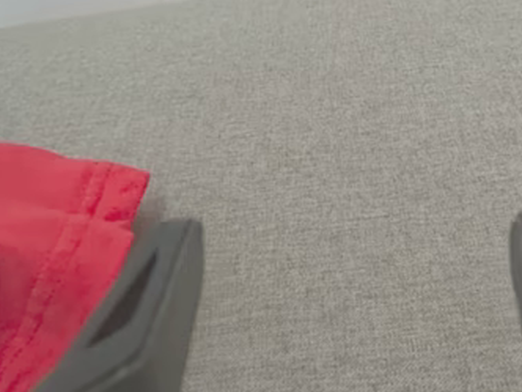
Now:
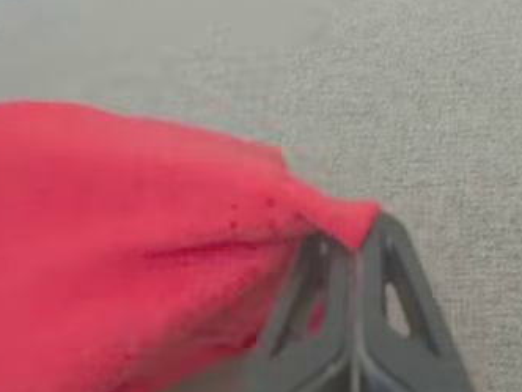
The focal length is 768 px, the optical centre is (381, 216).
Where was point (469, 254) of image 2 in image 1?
[272, 179]
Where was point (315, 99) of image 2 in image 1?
[146, 92]
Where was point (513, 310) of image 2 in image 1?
[306, 211]
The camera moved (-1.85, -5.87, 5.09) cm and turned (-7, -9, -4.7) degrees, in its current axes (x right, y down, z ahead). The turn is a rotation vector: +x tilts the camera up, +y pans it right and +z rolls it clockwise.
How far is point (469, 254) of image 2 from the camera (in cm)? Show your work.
In image 1: (272, 179)
Lens distortion: small
Corrected for the turn = (272, 179) rotated by (7, 9, 4.7) degrees = (400, 81)
Shift in y = 81 − 254 = -173 px
Pixels from centre = 81 − 216 = -135 px
Depth = (focal length × move down − pixels from centre × move ahead) / shift = (768 × (-5.87) − (-135) × 5.09) / (-173) = (-4508.16 − (-687.15)) / (-173) = -3821.01 / (-173) = 22.1 cm
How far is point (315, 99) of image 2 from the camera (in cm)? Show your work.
In image 1: (146, 92)
Lens distortion: small
Corrected for the turn = (146, 92) rotated by (7, 9, 4.7) degrees = (283, -15)
Shift in y = -15 − 99 = -114 px
Pixels from centre = -15 − 216 = -231 px
Depth = (focal length × move down − pixels from centre × move ahead) / shift = (768 × (-5.87) − (-231) × 5.09) / (-114) = (-4508.16 − (-1175.79)) / (-114) = -3332.37 / (-114) = 29.2 cm
